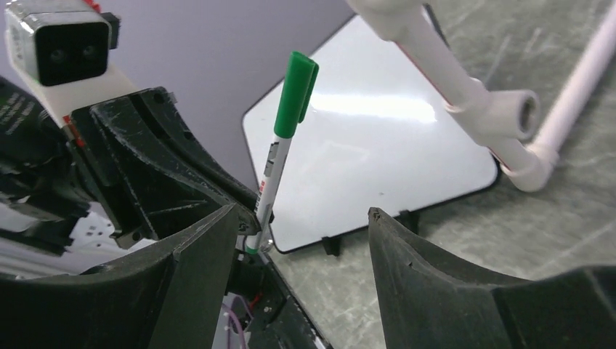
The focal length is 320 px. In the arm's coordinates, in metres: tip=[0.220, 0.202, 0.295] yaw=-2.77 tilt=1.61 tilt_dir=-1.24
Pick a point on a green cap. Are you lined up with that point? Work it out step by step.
Green cap: pixel (302, 68)
Where the gripper would land, going straight down: (522, 339)
Gap right in the image ≈ 0.038 m, after correcting for the viewing angle (in raw pixels, the point is left of the landing spot)
Gap up in the image ≈ 0.038 m
Image right, in the arm's axes = (cos(yaw), sin(yaw)) = (cos(-2.77), sin(-2.77)) = (-0.932, -0.363)
Image up, in the arm's axes = (-sin(yaw), cos(yaw)) = (0.363, -0.932)
Move = gap right * image right + gap up * image up = 0.038 * (-0.932, -0.363) + 0.038 * (0.363, -0.932) = (-0.022, -0.049) m
Target = tip + move = (0.220, 0.202) + (-0.022, -0.049) = (0.198, 0.153) m
Distance to move = sqrt((-0.022)^2 + (-0.049)^2) = 0.054 m
Lined up (within 0.02 m)? 0.054 >= 0.02, so no
